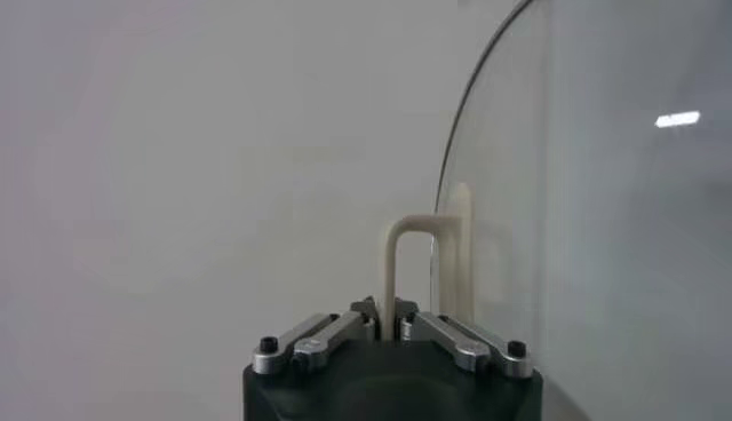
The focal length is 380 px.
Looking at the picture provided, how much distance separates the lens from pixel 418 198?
21.35 inches

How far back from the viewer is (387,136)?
538 millimetres

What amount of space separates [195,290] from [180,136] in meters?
0.23

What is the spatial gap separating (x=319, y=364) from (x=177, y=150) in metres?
0.50

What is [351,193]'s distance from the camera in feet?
1.79

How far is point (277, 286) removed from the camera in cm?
56.2

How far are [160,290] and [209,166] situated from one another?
0.20m

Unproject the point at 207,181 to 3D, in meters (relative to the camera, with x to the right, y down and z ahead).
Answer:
(-0.237, -0.045, 0.555)

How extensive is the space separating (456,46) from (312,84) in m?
0.21

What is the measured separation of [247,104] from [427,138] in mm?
264

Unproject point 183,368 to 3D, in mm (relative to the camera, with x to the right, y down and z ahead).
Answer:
(-286, 243, 579)

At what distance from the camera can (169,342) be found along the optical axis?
1.892ft

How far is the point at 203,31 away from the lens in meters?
0.54

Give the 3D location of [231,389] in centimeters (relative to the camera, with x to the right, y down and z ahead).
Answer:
(-21.0, 27.4, 57.7)

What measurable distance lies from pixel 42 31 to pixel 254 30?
1.036 feet

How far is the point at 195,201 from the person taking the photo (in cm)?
55.9

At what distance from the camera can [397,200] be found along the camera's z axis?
0.54 meters

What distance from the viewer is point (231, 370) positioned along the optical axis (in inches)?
22.64
